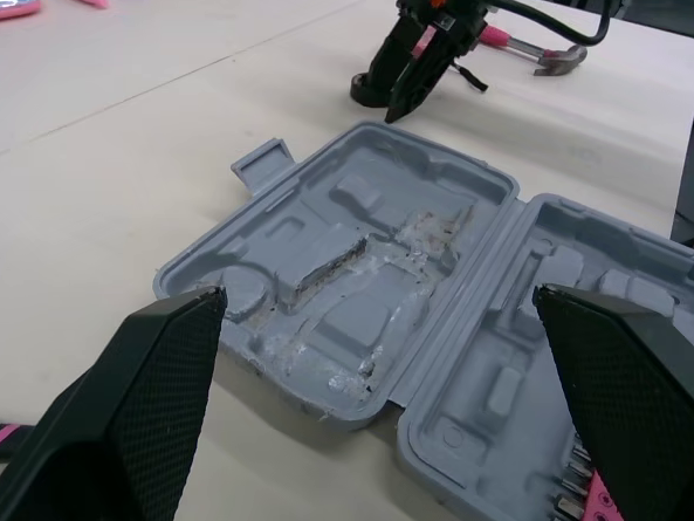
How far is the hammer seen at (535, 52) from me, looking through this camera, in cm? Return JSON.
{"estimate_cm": 50}

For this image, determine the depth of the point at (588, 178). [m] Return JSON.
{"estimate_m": 0.34}

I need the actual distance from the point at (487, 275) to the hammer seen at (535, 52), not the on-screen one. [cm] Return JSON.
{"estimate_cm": 38}

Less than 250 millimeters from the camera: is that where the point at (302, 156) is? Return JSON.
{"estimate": false}

